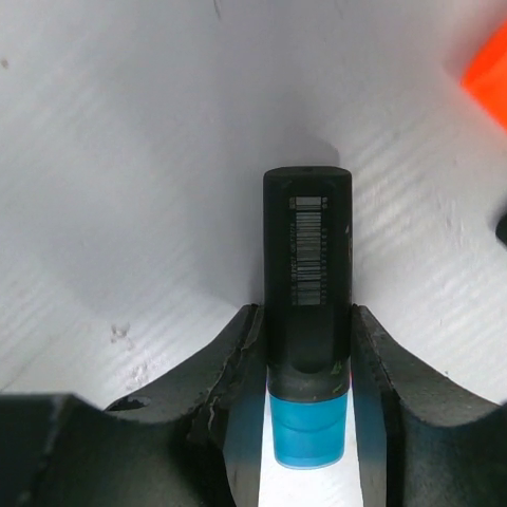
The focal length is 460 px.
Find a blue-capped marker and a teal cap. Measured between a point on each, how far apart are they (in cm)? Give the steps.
Blue-capped marker: pixel (307, 192), depth ≈ 12.2 cm
Teal cap: pixel (307, 423), depth ≈ 14.6 cm
Gap in the image plane ≈ 7.0 cm
Depth gap = 14.6 - 12.2 = 2.4 cm
Straight-line distance = √(gap in the image plane² + depth gap²) = √(7.0² + 2.4²) = 7.4 cm
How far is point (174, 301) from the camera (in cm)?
14.9
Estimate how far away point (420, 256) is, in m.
0.151
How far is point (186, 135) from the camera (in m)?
0.125
